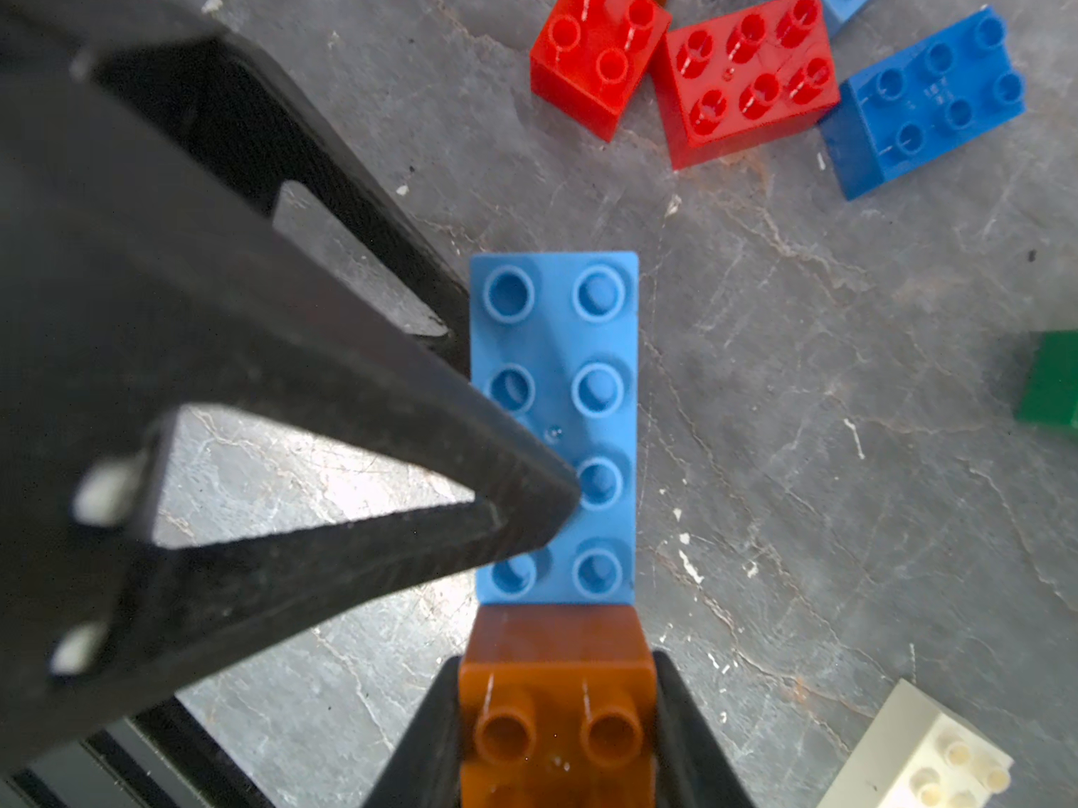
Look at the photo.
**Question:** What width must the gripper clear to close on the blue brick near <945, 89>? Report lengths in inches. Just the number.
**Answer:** 1.2

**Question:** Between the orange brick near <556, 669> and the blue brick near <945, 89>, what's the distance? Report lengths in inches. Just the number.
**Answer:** 7.4

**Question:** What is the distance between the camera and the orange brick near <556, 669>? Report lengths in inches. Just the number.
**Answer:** 3.0

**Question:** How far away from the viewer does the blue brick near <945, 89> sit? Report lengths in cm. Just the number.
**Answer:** 14.5

